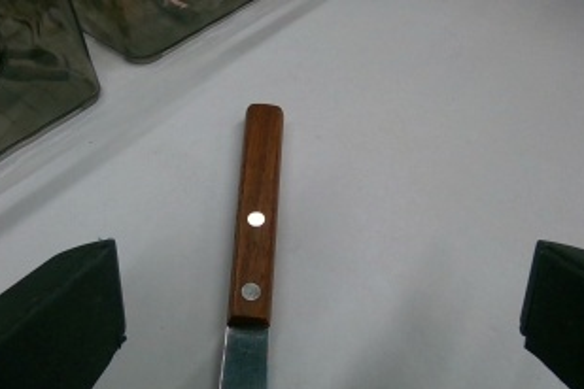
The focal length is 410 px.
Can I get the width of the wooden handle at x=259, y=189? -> I'd say 0.014 m.
